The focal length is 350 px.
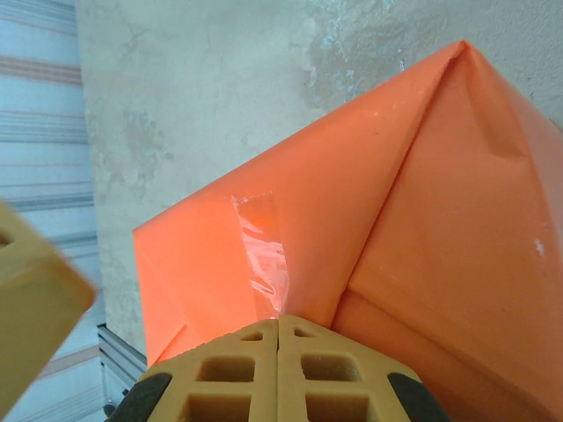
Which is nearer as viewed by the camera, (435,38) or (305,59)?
(435,38)

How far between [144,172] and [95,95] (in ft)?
0.650

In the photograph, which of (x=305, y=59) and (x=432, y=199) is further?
(x=305, y=59)

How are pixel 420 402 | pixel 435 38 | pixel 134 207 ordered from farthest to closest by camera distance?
1. pixel 134 207
2. pixel 435 38
3. pixel 420 402

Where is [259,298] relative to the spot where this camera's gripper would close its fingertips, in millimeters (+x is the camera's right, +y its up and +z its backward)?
(-6, 9, -1)

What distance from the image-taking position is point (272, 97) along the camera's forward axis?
0.291 meters

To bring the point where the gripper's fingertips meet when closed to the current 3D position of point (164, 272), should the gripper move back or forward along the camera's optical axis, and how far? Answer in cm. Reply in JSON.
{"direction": "forward", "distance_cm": 3.8}

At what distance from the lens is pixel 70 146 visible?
617 millimetres

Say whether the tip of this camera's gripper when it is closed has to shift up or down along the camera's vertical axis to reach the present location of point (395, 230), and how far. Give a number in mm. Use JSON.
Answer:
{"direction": "up", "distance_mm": 30}

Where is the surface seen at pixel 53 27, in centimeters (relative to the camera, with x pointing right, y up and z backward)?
(-38.6, 30.9, -58.5)

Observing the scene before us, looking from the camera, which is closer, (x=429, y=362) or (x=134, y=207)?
(x=429, y=362)

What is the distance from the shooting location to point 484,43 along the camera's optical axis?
182 mm

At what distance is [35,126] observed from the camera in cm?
57.9

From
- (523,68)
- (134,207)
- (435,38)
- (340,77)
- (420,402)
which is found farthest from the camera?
(134,207)

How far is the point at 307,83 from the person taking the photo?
26.5 cm

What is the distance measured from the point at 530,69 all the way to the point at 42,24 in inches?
27.65

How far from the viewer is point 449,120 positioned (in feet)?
0.200

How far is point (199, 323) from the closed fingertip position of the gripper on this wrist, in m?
0.037

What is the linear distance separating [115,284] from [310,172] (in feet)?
1.963

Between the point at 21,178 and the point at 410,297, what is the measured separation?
681 millimetres

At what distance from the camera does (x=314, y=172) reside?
78 millimetres

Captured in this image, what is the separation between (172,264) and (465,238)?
3.86 inches

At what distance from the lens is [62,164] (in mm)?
611

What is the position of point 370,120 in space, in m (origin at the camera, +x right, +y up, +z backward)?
(0.018, 0.018, -0.068)

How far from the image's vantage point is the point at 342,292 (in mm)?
77

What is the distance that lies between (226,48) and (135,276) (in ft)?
1.201

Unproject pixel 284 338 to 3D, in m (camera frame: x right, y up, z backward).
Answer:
(0.001, -0.029, -0.078)
